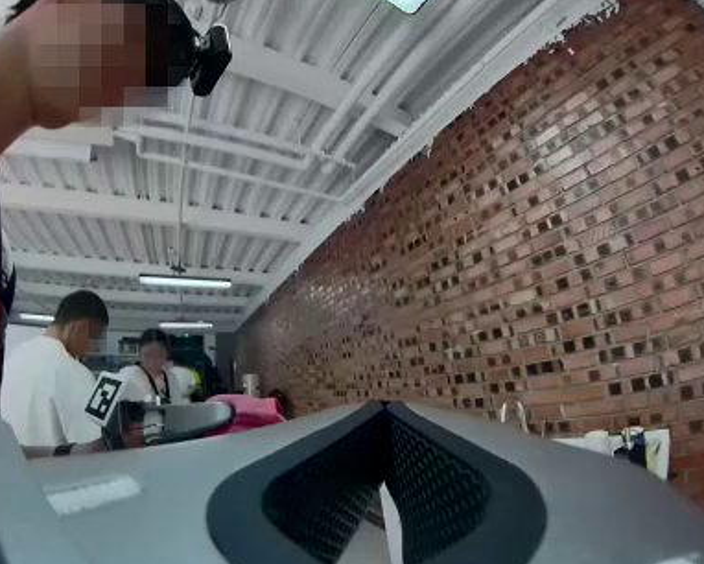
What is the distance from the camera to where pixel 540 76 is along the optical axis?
35.98 inches

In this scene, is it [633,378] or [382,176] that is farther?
[382,176]

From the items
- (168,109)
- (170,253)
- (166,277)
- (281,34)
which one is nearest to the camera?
(281,34)

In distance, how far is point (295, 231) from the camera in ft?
10.54

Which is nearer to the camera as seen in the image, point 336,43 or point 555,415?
point 555,415

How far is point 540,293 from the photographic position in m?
0.96

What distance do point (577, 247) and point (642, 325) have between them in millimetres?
365

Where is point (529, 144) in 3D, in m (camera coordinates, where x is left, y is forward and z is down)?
(-0.775, 0.996, -0.611)

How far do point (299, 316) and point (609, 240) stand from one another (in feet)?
9.42

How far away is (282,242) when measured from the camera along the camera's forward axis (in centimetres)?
364.2

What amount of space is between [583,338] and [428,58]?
1.81 metres

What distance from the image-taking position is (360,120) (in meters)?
1.56

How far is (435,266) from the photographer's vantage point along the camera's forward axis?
1466 millimetres

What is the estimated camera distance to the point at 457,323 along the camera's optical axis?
1316mm

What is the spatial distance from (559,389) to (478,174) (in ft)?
3.46

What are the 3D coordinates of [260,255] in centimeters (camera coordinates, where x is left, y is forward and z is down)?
(131.4, 397.0, -37.5)

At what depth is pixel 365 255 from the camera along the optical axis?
6.797 ft

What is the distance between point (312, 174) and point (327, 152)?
423mm

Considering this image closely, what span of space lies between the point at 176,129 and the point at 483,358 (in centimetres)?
229.6

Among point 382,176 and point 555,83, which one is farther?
point 382,176

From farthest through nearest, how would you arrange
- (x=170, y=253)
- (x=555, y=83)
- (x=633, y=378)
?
(x=170, y=253), (x=555, y=83), (x=633, y=378)

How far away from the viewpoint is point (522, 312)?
1.03m

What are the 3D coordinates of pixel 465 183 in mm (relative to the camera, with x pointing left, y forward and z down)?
(-579, 1310, -513)
